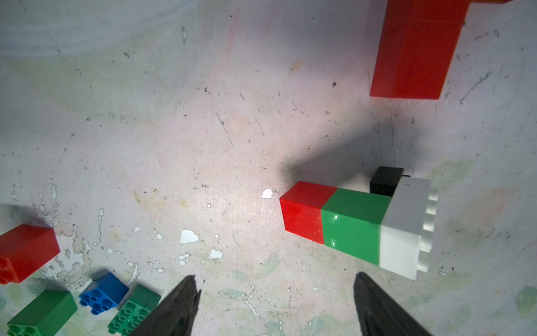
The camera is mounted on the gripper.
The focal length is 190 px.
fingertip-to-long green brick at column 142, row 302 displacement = 0.155m to the left, 0.142m down, 0.074m forward
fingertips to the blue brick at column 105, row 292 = 0.192m to the left, 0.122m down, 0.073m forward
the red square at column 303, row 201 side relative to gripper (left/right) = right
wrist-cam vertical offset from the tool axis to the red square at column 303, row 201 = 0.009m up
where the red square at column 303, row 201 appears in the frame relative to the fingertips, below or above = above
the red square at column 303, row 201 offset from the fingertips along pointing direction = 0.052m
